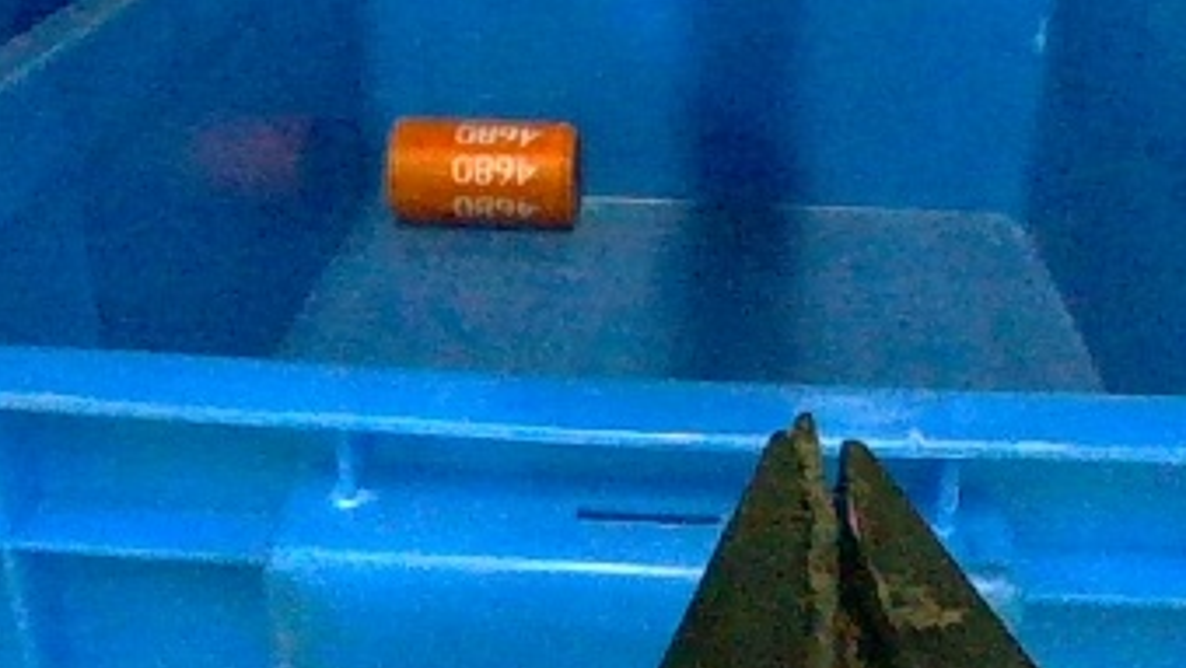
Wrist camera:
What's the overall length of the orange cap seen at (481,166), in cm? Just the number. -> 8.1
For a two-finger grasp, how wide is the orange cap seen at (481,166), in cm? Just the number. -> 4.4
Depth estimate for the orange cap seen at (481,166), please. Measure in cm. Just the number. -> 58.8
